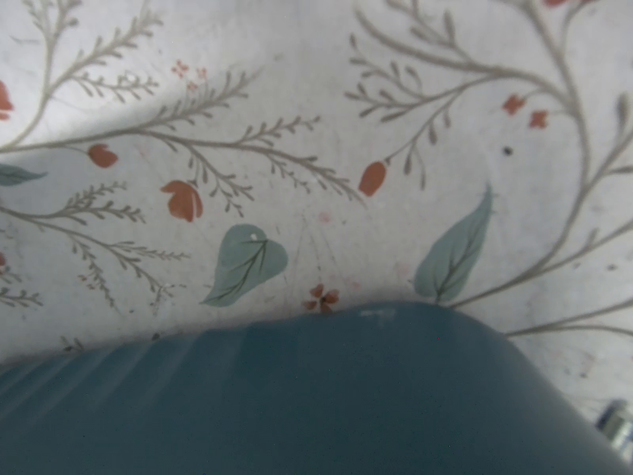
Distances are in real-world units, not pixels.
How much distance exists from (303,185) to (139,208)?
4.9 centimetres

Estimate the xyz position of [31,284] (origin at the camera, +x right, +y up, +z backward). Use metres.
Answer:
(-0.102, -0.016, -0.089)

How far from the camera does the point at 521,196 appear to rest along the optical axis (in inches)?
2.72

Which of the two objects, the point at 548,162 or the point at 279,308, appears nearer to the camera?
the point at 548,162

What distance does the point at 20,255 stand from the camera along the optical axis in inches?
3.32

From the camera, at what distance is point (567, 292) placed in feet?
0.258

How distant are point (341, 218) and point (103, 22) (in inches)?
2.81

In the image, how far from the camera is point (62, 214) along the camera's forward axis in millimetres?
78

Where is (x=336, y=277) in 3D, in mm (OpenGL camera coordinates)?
(6, -11, -81)

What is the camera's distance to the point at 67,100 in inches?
2.55

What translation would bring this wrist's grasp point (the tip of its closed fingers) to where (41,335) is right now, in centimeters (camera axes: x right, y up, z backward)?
(-10.3, 1.3, -0.3)

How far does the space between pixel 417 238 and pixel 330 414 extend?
0.047m

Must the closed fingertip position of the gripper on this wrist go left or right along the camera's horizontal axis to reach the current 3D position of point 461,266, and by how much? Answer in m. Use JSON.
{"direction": "right", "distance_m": 0.046}

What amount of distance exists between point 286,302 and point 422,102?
2.49 inches

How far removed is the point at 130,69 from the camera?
6.1cm

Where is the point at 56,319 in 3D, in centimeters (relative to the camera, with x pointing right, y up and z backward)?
(-9.8, -2.9, -9.5)

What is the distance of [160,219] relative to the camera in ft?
0.251

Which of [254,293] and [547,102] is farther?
[254,293]

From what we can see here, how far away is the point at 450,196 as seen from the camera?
7.0cm

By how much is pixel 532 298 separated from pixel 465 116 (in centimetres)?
5.3

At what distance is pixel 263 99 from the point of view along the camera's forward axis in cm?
6.3

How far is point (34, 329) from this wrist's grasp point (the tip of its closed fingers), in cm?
10.6

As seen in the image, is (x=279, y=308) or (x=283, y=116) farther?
(x=279, y=308)

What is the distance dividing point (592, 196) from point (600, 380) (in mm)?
60
